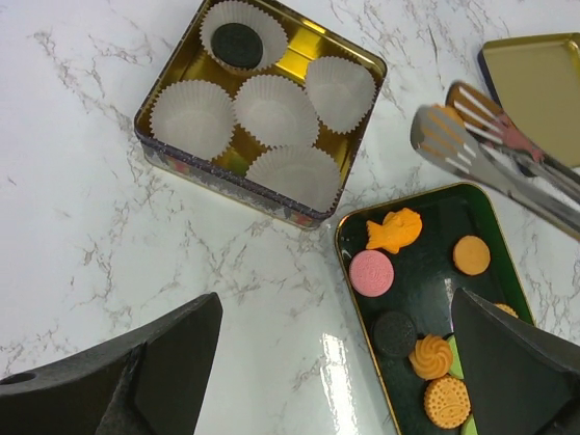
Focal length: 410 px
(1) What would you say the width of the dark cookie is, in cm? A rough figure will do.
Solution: 5cm.
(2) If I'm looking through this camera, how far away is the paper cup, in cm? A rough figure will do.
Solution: 38cm.
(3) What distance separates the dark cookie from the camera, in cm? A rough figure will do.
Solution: 38cm.
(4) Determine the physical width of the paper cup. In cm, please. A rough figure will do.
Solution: 7cm.
